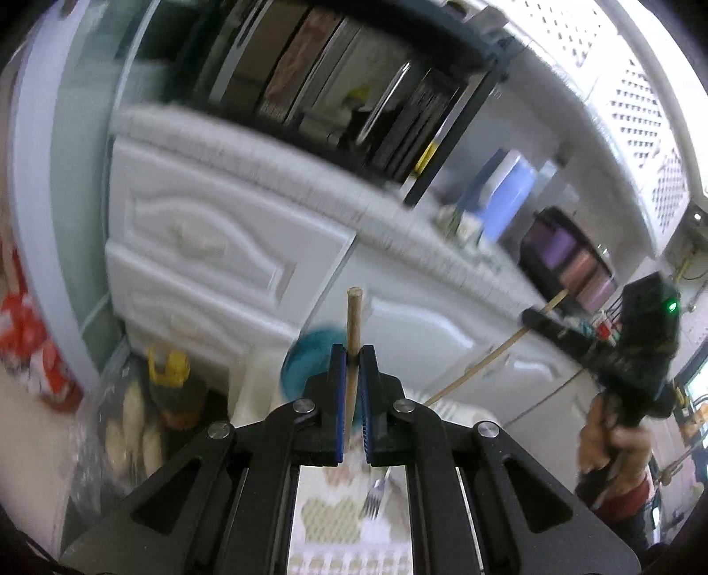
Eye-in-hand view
With pixel column 447, row 428 set to zero depth, the metal fork located at column 374, row 498 sits at 238mm.
Of pixel column 540, row 289 and pixel column 479, row 301, the one farther from the camera is pixel column 540, row 289.
Measured from the camera, pixel column 530, row 163 is 709mm away.
Pixel column 479, row 301 and the metal fork located at column 374, row 498 sit about 389mm from each other.
From where the picture was taken, pixel column 333, row 203 is about 360mm away.
The vector from pixel column 249, row 122 to pixel column 530, row 163 has a length of 863mm.
